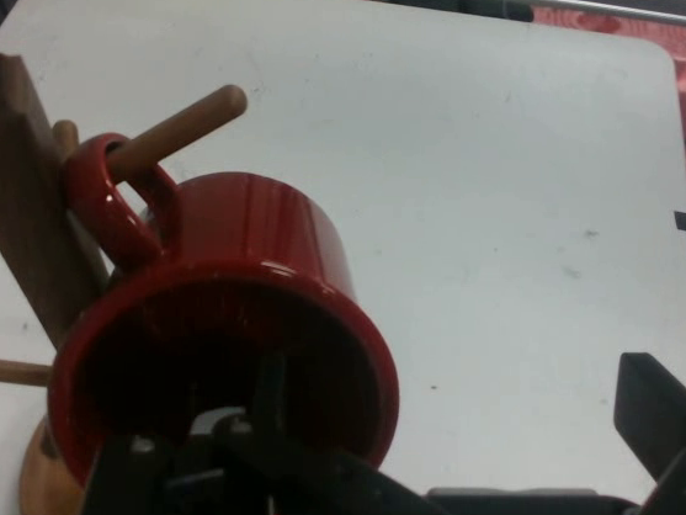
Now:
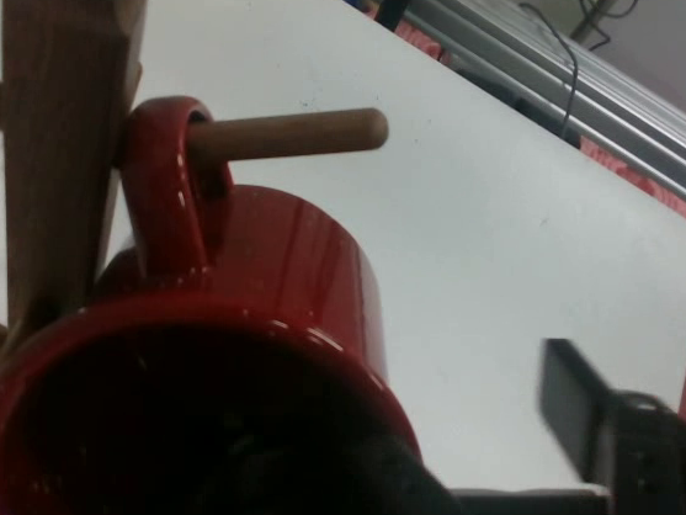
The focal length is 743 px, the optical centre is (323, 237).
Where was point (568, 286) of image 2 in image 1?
[551, 146]
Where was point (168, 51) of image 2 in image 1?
[122, 97]
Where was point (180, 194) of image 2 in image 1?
[121, 207]
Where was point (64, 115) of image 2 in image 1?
[11, 186]
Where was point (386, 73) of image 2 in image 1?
[317, 30]
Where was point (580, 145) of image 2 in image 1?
[533, 15]
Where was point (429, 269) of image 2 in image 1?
[420, 184]
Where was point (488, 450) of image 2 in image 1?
[529, 314]
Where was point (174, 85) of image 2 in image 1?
[139, 124]
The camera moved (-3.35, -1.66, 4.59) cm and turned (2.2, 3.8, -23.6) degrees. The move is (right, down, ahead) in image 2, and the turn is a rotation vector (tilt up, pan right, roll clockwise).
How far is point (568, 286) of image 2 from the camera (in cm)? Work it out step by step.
Match in image 1: (551, 146)
Lens distortion: small
With the camera's turn undone = (551, 146) rotated by (-2.2, -3.8, 23.6) degrees = (510, 262)
Shift in x = 510 − 568 = -58 px
Pixels from centre = 510 − 323 = 187 px
Depth = (focal length × move right − pixels from centre × move ahead) ÷ shift = (743 × (-3.35) − 187 × 4.59) ÷ (-58) = (-2489.05 − 858.33) ÷ (-58) = -3347.38 ÷ (-58) = 57.7 cm
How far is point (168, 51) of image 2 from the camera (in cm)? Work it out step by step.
Match in image 1: (122, 97)
Lens distortion: small
With the camera's turn undone = (122, 97) rotated by (-2.2, -3.8, 23.6) degrees = (140, 44)
Shift in x = 140 − 168 = -28 px
Pixels from centre = 140 − 323 = -183 px
Depth = (focal length × move right − pixels from centre × move ahead) ÷ shift = (743 × (-3.35) − (-183) × 4.59) ÷ (-28) = (-2489.05 − (-839.97)) ÷ (-28) = -1649.08 ÷ (-28) = 58.9 cm
